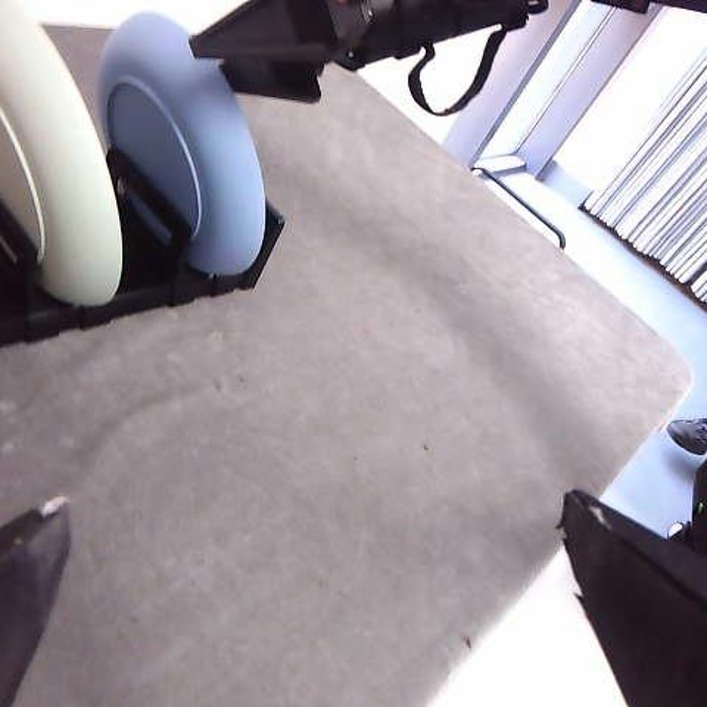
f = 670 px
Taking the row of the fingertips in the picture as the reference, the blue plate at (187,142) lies above it.
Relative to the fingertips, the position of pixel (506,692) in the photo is lower.
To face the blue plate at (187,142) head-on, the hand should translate 8.7cm to the left and 4.7cm up.
